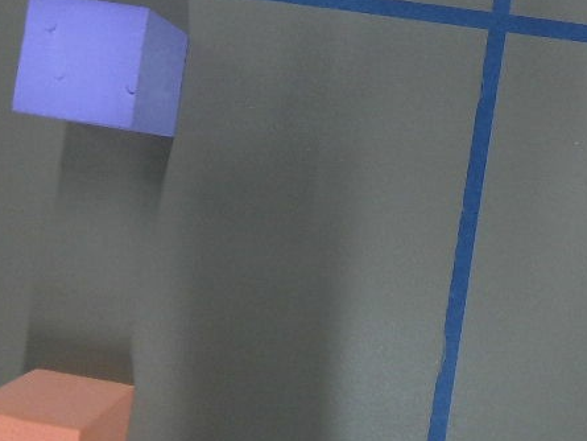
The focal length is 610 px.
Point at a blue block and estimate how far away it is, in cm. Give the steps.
Position in the image: (102, 62)
Edge pixels: (22, 50), (181, 75)
Apparent span = √((181 − 22)² + (75 − 50)²) = 161 px
True span ≈ 8.1 cm
Distance = focal length × true span ÷ apparent span = 610 × 8.1 ÷ 161 = 30.7 cm
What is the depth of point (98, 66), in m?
0.297
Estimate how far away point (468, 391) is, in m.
0.352
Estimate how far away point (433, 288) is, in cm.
35.3
